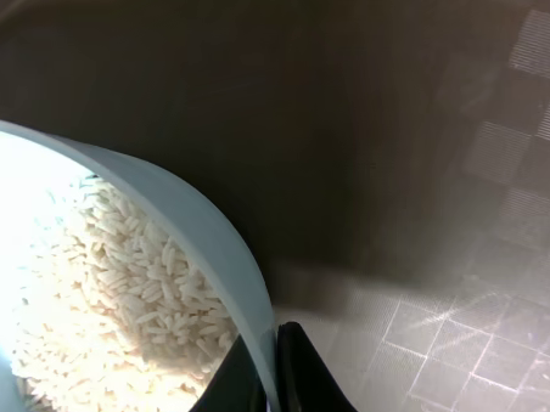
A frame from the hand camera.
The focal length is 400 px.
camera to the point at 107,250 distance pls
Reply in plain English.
Approximately 11.0 centimetres.
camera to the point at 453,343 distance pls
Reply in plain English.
Approximately 10.6 centimetres.
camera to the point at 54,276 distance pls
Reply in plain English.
Approximately 11.6 centimetres.
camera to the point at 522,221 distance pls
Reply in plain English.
Approximately 9.6 centimetres.
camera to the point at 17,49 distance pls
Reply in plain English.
Approximately 11.2 centimetres.
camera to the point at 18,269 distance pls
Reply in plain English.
Approximately 11.7 centimetres.
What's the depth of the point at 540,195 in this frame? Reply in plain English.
The camera is 9.4 centimetres from the point at 540,195.
